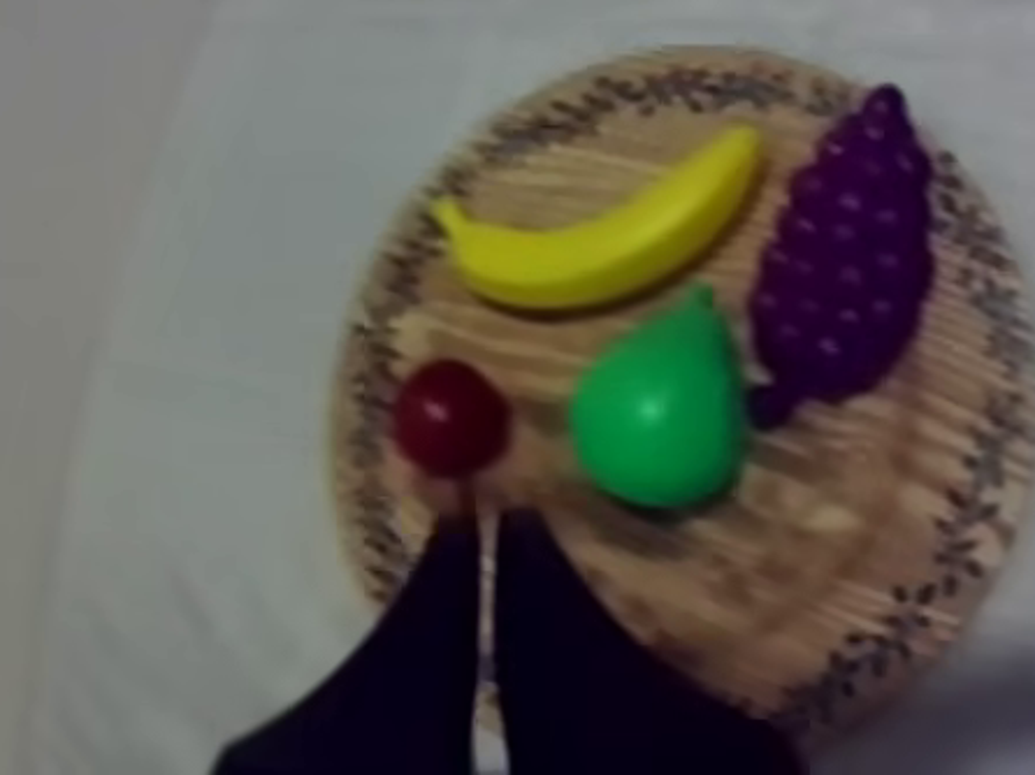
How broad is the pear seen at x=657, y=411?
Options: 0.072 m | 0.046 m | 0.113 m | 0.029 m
0.072 m
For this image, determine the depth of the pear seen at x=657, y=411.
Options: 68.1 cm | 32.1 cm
32.1 cm
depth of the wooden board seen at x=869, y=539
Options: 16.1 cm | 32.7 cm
32.7 cm
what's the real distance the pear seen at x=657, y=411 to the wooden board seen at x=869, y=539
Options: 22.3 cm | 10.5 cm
10.5 cm
